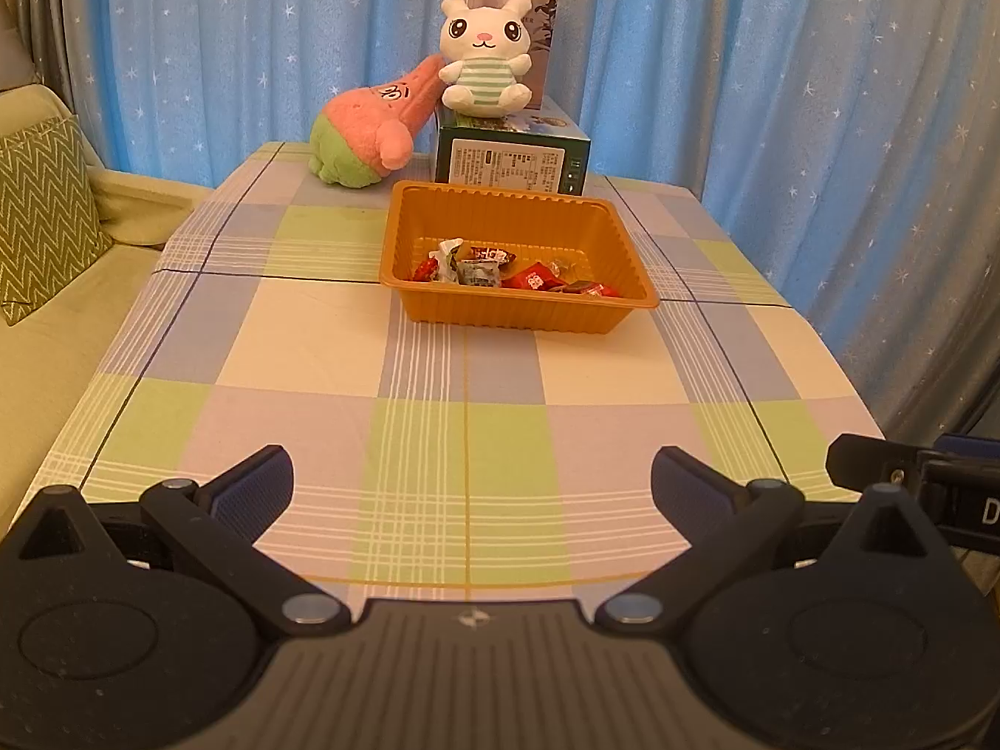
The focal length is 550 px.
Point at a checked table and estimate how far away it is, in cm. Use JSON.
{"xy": [414, 425], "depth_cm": 44.7}
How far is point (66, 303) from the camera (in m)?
0.989
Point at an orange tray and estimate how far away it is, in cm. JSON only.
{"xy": [510, 315], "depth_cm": 54.7}
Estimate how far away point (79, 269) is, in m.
1.075
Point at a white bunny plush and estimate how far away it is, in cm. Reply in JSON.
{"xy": [484, 56], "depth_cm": 67.6}
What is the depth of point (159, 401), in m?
0.422
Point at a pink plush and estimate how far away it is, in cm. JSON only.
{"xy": [370, 134], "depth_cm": 73.7}
